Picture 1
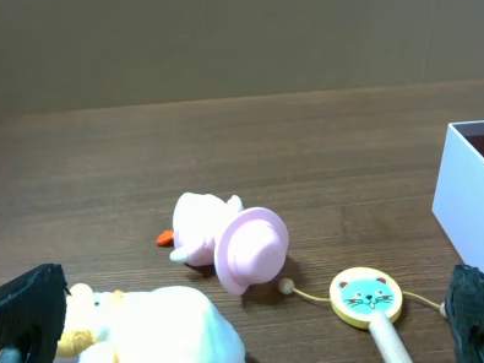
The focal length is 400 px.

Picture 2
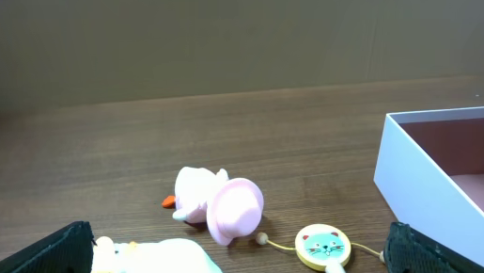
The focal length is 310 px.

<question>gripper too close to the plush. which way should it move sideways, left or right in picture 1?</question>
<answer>right</answer>
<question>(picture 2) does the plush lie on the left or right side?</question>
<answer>left</answer>
